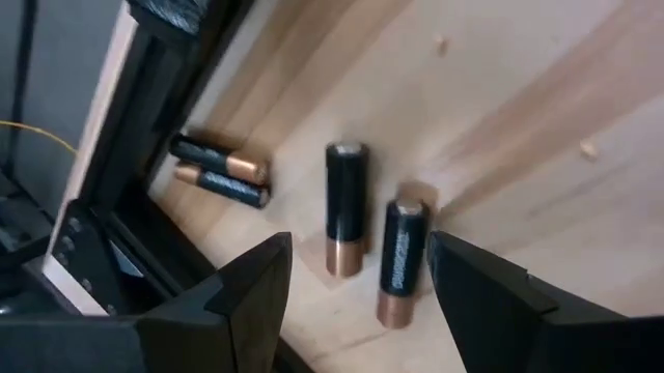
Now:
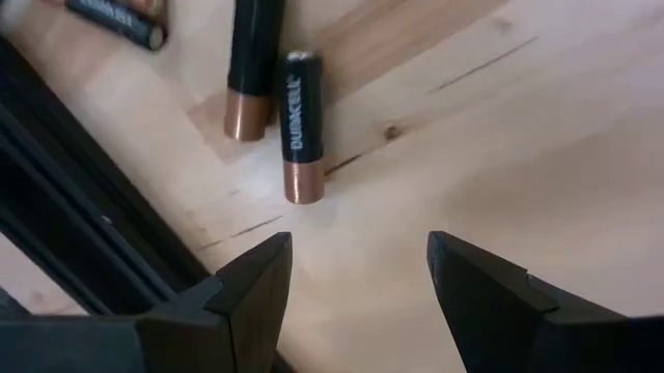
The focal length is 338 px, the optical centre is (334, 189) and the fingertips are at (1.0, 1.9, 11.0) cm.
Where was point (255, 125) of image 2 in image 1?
[353, 263]
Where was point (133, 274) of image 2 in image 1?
out of view
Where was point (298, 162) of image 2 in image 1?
[394, 294]
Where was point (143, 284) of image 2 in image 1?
out of view
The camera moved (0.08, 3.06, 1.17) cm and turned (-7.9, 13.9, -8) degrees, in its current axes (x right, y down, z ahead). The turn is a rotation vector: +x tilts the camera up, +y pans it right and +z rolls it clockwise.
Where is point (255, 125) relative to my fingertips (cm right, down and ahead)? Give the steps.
In image 1: (353, 263)
Lens distortion: small
Corrected for the turn = (353, 263) rotated by (7.9, -13.9, 8) degrees = (264, 212)
Disparity in y = 212 - 125 = 87 px
Pixels from centre = 212 - 189 = 23 px
Depth = (focal length · move down - pixels from centre · move ahead) / disparity = (338 · 3.06 - 23 · 1.17) / 87 = (1034.28 - 26.91) / 87 = 1007.37 / 87 = 11.6 cm
Right of the camera = (x - centre x) · depth / focal length = (255 - 334) · 11.6 / 338 = -2.7 cm
Down from the camera = (y - centre y) · depth / focal length = (125 - 189) · 11.6 / 338 = -2.2 cm
Offset = (right, down, depth) - fingertips = (-2.7, -2.2, 11.6) - (1.0, 1.9, 11.0) = (-3.7, -4.1, 0.6) cm
If I closed now, would that point be between the fingertips? no
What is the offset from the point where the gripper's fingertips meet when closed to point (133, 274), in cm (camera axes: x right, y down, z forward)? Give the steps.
In image 1: out of view, so can't triangulate
Depth ≈ 16.9 cm
Right of the camera ≈ -10.2 cm
Down from the camera ≈ 4.3 cm
Offset = (right, down, depth) - fingertips = (-10.2, 4.3, 16.9) - (1.0, 1.9, 11.0) = (-11.2, 2.4, 5.9) cm
If I closed now, would that point be between the fingertips? no
